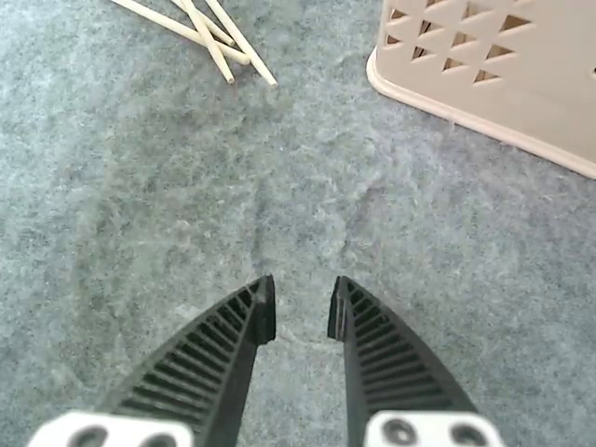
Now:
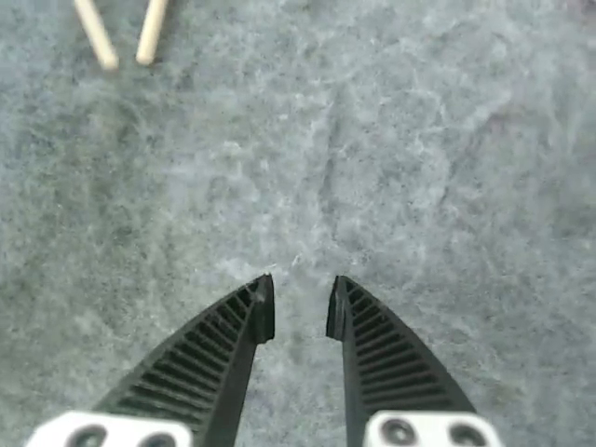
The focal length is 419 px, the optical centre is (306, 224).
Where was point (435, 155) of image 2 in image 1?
[334, 218]
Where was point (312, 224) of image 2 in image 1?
[246, 277]
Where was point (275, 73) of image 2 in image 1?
[215, 175]
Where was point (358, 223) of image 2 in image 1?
[283, 273]
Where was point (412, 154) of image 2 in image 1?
[317, 219]
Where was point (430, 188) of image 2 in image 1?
[333, 241]
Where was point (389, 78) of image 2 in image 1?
[297, 171]
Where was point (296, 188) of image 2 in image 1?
[232, 249]
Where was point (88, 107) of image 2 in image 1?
[76, 208]
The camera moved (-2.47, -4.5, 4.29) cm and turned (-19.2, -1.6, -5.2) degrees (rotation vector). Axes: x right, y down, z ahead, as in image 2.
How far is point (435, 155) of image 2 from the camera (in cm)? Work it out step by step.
Same point in image 1: (334, 218)
Lens distortion: small
Corrected for the turn = (334, 218) rotated by (19.2, 1.6, 5.2) degrees = (355, 75)
Shift in x = 355 − 435 = -80 px
Pixels from centre = 355 − 306 = 49 px
Depth = (focal length × move right − pixels from centre × move ahead) / shift = (419 × (-2.47) − 49 × 4.29) / (-80) = (-1034.93 − 210.21) / (-80) = -1245.14 / (-80) = 15.6 cm
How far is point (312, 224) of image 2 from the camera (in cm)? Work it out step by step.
Same point in image 1: (246, 277)
Lens distortion: small
Corrected for the turn = (246, 277) rotated by (19.2, 1.6, 5.2) degrees = (259, 130)
Shift in y = 130 − 224 = -94 px
Pixels from centre = 130 − 224 = -94 px
Depth = (focal length × move down − pixels from centre × move ahead) / shift = (419 × (-4.5) − (-94) × 4.29) / (-94) = (-1885.5 − (-403.26)) / (-94) = -1482.24 / (-94) = 15.8 cm
